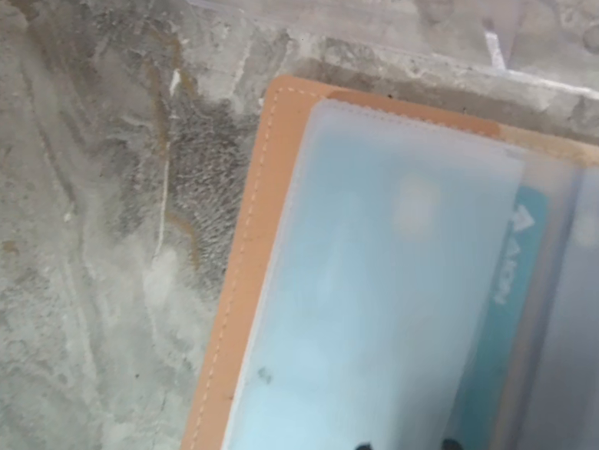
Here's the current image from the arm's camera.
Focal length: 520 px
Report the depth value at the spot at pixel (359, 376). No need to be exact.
115 millimeters

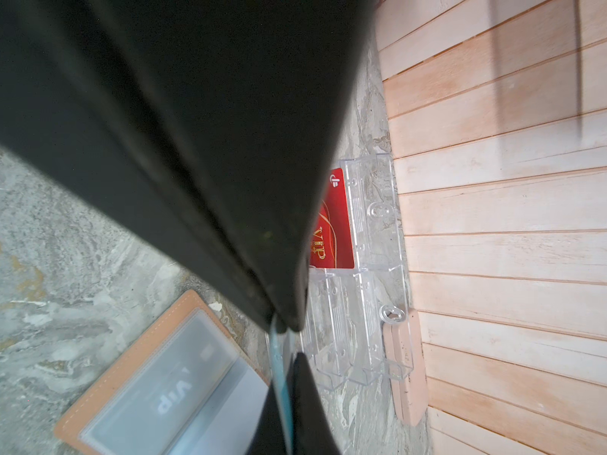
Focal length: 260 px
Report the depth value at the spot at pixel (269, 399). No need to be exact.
72 millimeters

